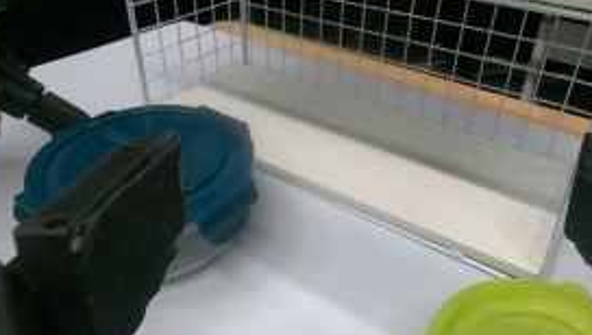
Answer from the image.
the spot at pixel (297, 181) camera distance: 40.9 cm
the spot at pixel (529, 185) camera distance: 39.0 cm
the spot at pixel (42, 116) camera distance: 36.6 cm
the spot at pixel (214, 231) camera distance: 29.4 cm
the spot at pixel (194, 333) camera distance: 29.6 cm
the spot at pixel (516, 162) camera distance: 42.0 cm
